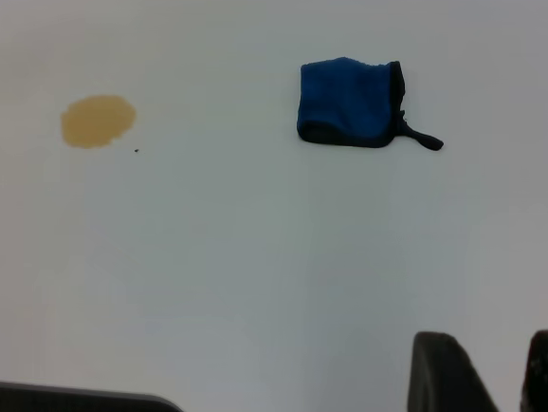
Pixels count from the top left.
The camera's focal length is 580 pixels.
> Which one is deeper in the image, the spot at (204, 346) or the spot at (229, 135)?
the spot at (229, 135)
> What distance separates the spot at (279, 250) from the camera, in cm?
53.9 cm
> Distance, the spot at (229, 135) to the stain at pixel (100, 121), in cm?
14.1 cm
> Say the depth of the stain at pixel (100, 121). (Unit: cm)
61.7 cm
